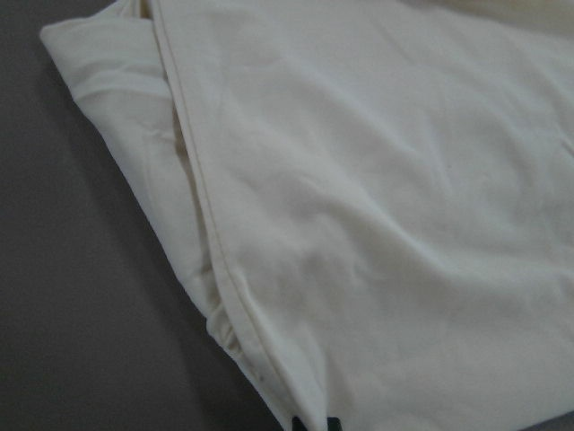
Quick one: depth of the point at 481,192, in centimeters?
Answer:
It's roughly 20.6 cm from the lens.
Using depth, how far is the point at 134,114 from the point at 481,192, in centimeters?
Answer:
Best guess: 16.5 cm.
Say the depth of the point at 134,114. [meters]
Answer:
About 0.175 m from the camera.
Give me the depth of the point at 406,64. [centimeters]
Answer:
21.6 cm.
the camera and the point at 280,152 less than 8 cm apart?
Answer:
Nope.
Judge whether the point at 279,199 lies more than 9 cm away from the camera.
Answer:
Yep.
